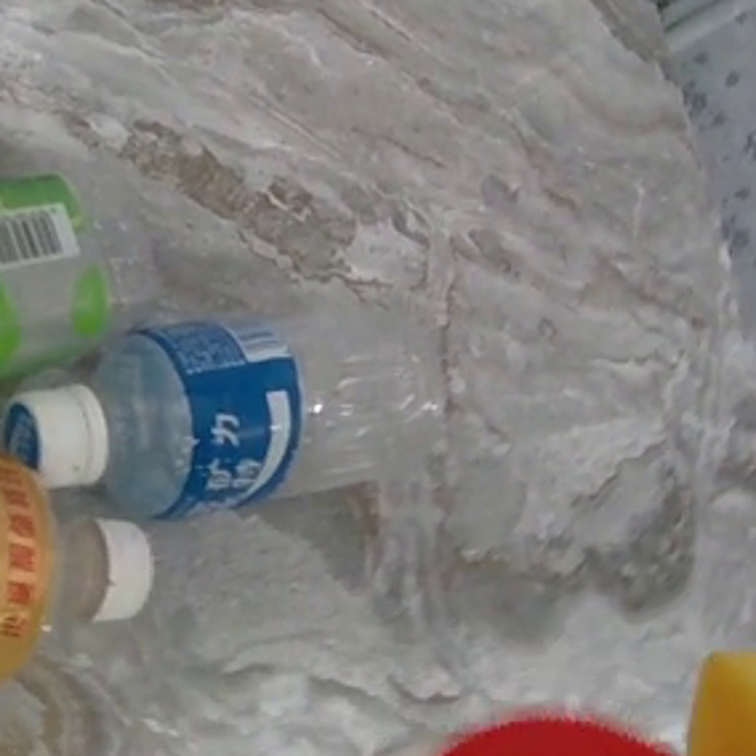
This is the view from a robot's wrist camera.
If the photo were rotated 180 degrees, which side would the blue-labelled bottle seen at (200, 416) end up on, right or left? right
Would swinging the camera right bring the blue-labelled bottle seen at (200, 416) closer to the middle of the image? no
